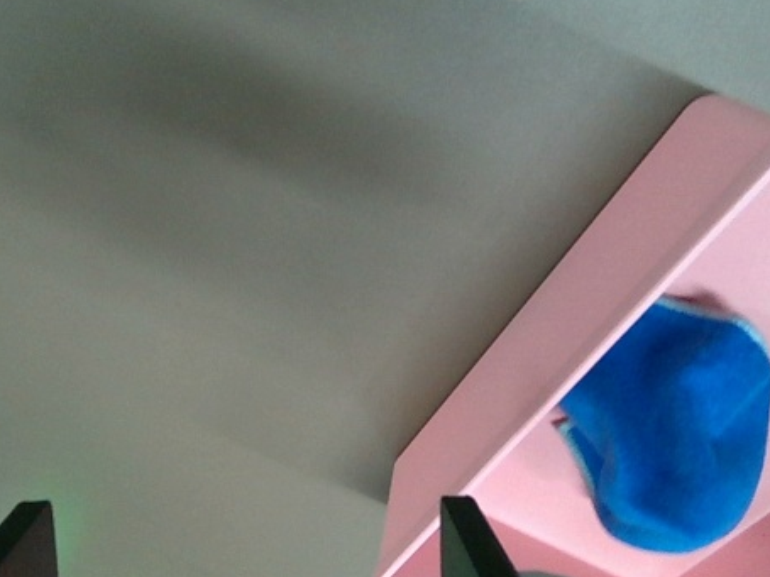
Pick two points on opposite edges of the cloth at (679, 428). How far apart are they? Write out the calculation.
Physical span ≈ 14.8 cm
Edges: (597, 514), (762, 344)
Span in the image = √((762 − 597)² + (514 − 344)²) = 237 px
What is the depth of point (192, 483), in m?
0.505
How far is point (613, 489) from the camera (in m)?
0.393
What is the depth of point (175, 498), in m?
0.517
